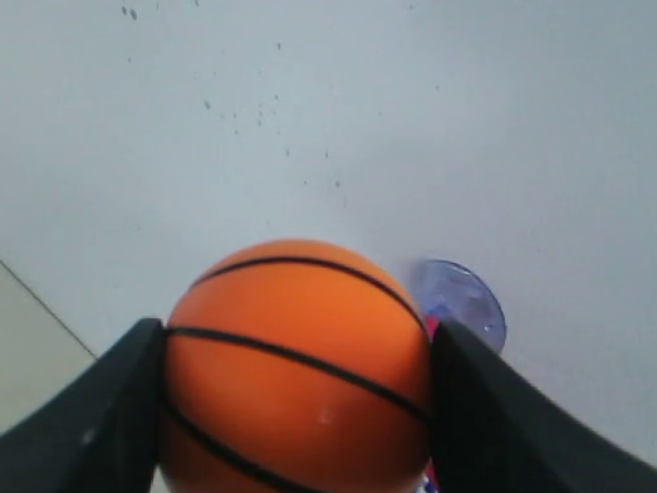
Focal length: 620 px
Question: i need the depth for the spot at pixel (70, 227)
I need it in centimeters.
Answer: About 50.9 cm from the camera.

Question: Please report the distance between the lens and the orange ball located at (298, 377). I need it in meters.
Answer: About 0.096 m from the camera.

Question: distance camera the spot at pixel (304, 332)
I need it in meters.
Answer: The spot at pixel (304, 332) sits about 0.099 m away.

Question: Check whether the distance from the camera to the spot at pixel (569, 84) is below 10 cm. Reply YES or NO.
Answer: NO

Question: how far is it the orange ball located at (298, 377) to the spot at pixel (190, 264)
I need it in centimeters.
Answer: About 29.6 cm.

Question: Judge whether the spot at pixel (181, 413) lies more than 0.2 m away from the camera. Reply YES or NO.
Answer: NO

